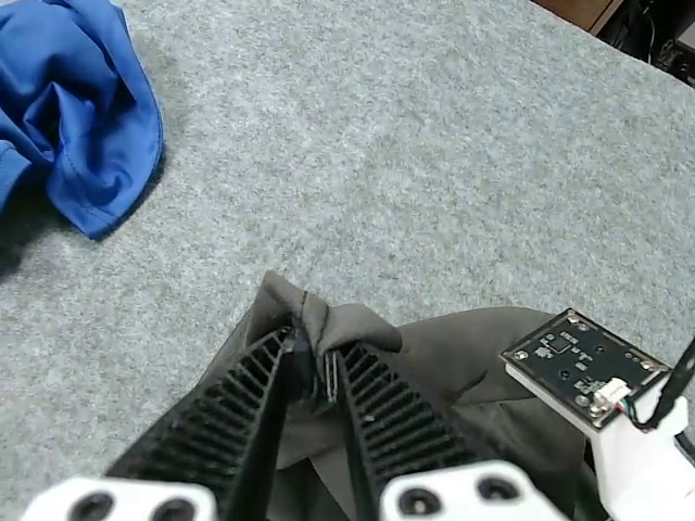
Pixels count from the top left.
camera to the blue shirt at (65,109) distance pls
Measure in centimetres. 28.5 cm.
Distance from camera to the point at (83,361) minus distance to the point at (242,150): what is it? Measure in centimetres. -6.4 cm.
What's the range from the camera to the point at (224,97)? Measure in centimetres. 34.1 cm.
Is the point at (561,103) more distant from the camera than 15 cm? Yes.
